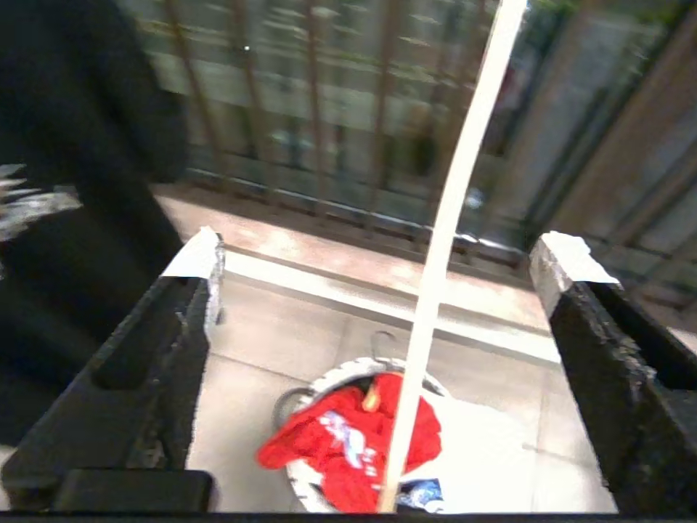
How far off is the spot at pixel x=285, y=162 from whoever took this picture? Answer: 108.3 cm
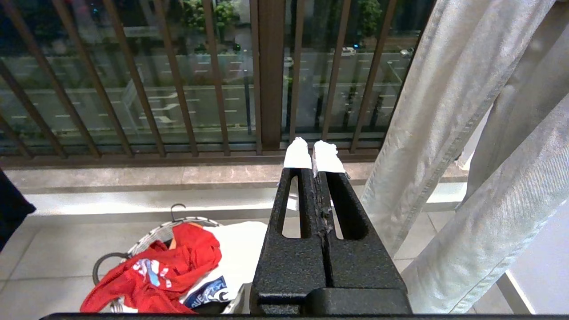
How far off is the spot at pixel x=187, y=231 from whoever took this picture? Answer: 87.7 cm
